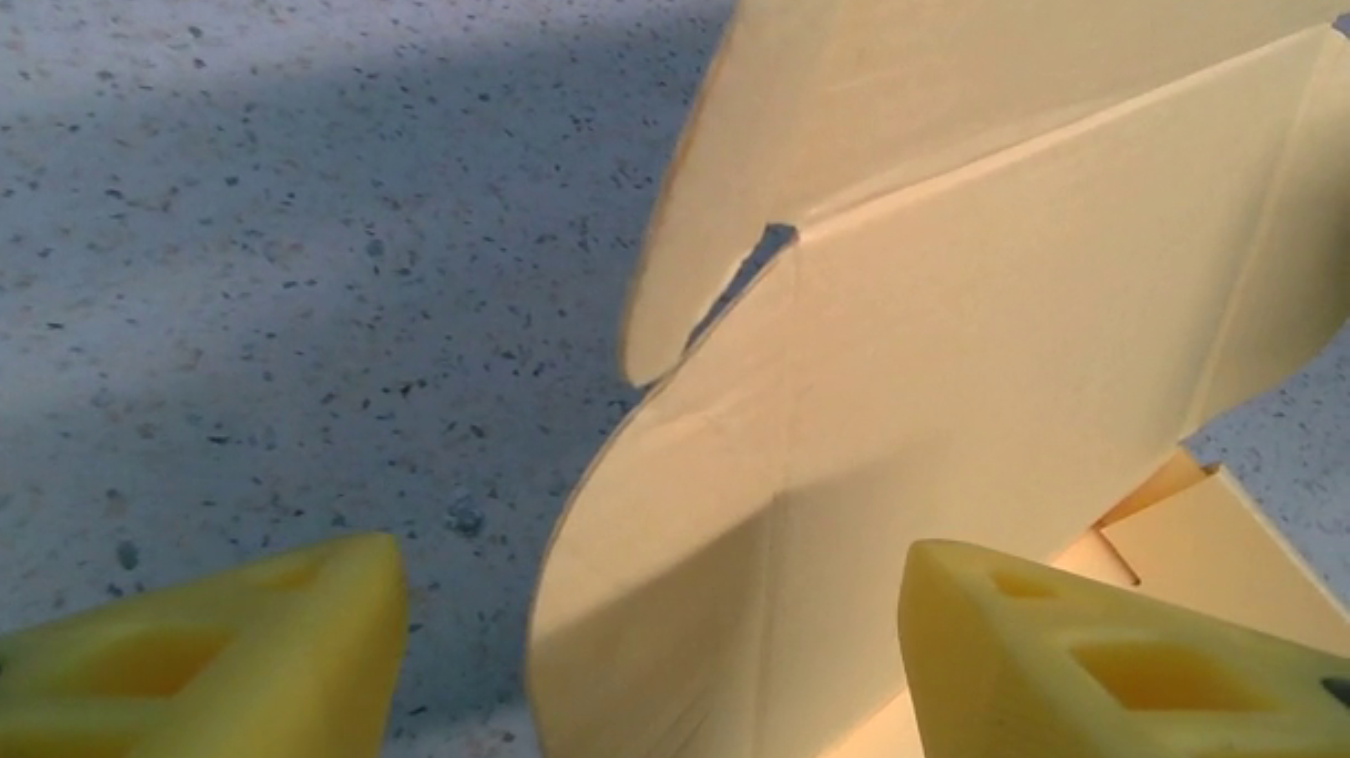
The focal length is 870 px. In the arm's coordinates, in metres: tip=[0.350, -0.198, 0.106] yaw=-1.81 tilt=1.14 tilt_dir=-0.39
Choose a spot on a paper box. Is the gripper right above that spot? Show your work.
Paper box: pixel (1111, 247)
Spot straight below the gripper: (652, 584)
Offset right in the picture ≈ 0.079 m
Offset up in the picture ≈ 0.061 m
Picture right, in the arm's axes = (cos(yaw), sin(yaw)) = (cos(-1.81), sin(-1.81)) = (-0.237, -0.972)
Picture up, in the arm's axes = (-sin(yaw), cos(yaw)) = (0.972, -0.237)
Move = offset right × picture right + offset up × picture up = 0.079 × (-0.237, -0.972) + 0.061 × (0.972, -0.237) = (0.041, -0.091) m
Target = tip + move = (0.350, -0.198) + (0.041, -0.091) = (0.391, -0.289) m
Length of the move = √(0.041² + (-0.091)²) = 0.100 m
Lined up (within 0.02 m)? 0.100 ≥ 0.02, so no
